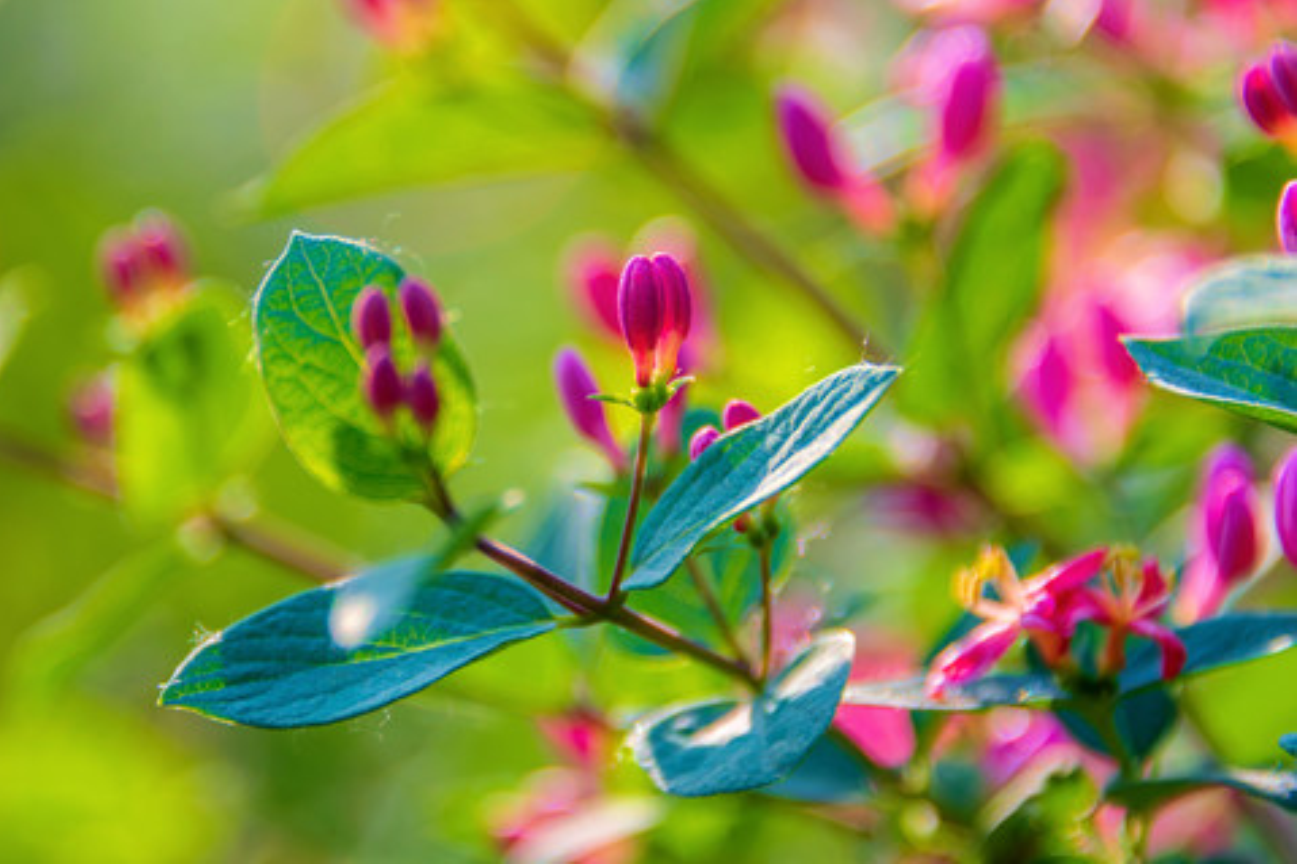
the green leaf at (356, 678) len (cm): 3
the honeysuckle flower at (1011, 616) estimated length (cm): 2
